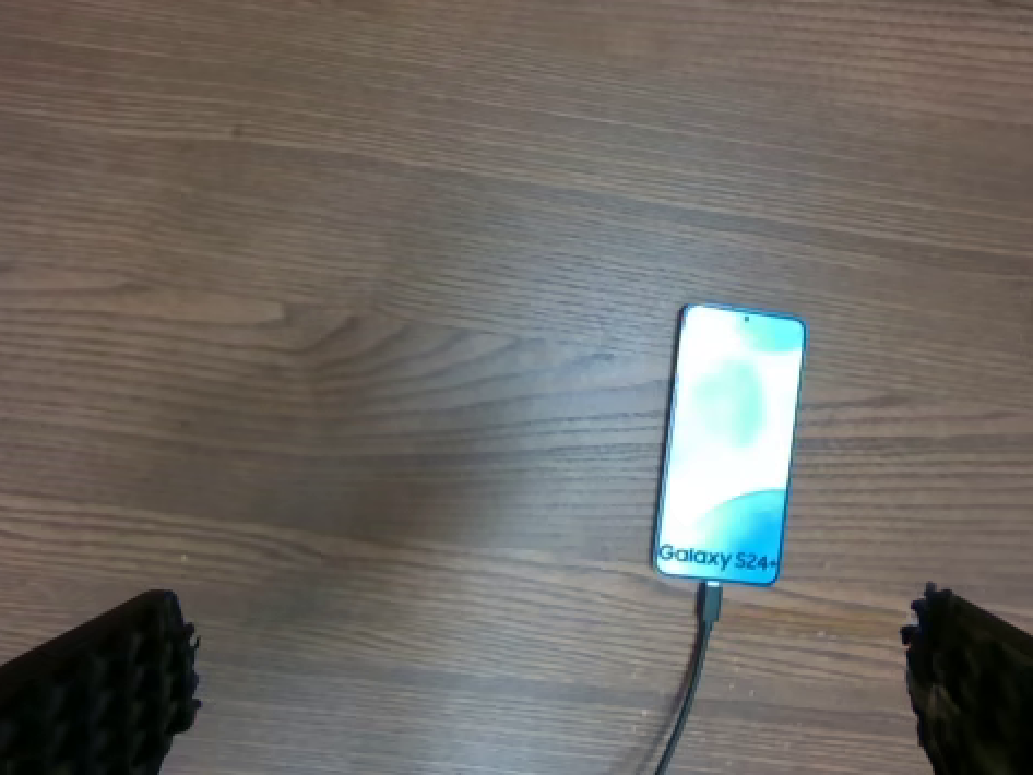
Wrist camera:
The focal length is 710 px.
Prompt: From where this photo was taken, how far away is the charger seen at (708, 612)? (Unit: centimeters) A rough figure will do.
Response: Looks like 41 centimeters.

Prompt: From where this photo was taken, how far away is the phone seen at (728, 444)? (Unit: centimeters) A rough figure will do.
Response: Looks like 41 centimeters.

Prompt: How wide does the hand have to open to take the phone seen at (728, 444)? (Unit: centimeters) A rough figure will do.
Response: About 7 centimeters, judging by the image.

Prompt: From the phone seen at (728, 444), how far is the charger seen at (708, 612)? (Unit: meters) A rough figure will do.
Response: Estimated: 0.10 meters.

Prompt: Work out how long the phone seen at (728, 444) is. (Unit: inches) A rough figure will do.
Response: Roughly 6 inches at its longest.

